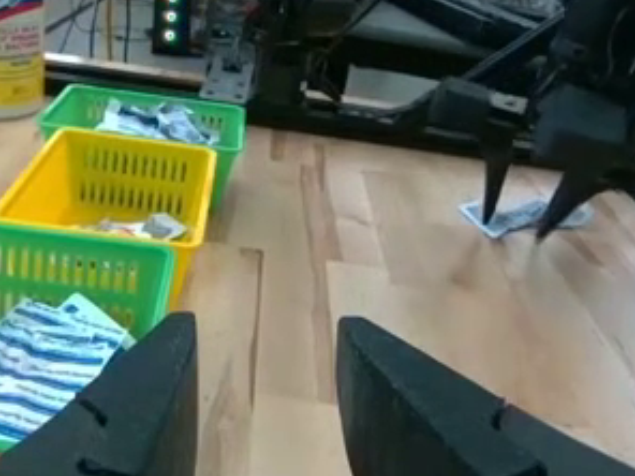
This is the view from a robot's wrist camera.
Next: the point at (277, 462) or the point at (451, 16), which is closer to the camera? the point at (277, 462)
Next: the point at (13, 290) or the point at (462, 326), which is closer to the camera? the point at (13, 290)
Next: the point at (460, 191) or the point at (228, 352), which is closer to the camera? the point at (228, 352)
